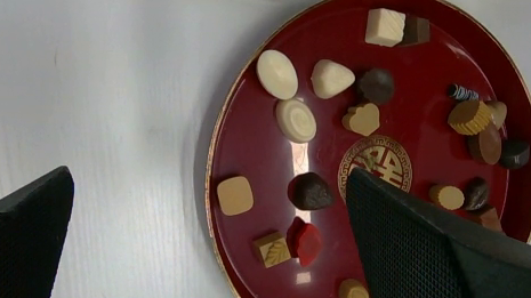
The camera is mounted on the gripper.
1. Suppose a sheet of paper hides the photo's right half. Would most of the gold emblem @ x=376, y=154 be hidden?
Yes.
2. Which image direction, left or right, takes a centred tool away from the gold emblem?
Left.
